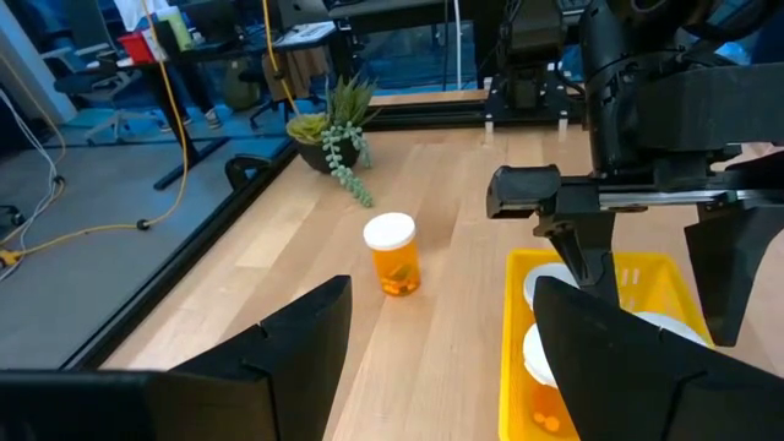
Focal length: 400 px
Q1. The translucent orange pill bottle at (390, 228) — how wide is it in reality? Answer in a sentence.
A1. From the image, the width of the translucent orange pill bottle at (390, 228) is estimated at 4.0 cm.

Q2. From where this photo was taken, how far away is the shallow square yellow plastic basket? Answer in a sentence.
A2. The estimated depth of the shallow square yellow plastic basket from the camera is 29.3 cm.

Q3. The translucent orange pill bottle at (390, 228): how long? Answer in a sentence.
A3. End to end, the translucent orange pill bottle at (390, 228) spans about 7.7 cm.

